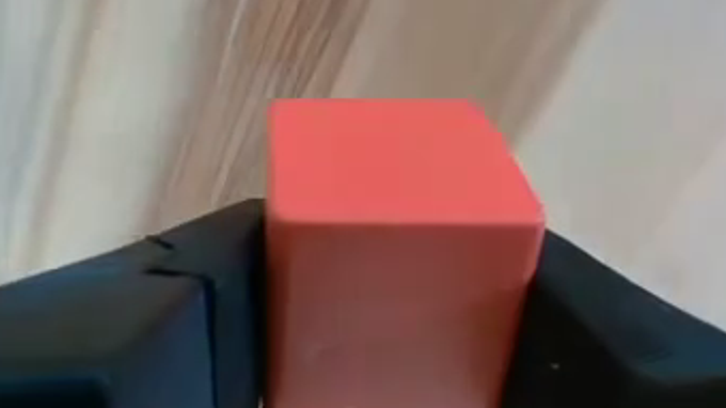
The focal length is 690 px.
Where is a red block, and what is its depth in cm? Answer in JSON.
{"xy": [400, 255], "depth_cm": 7.8}
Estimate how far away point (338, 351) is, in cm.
8.4
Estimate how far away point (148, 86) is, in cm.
14.3
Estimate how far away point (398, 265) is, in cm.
7.8
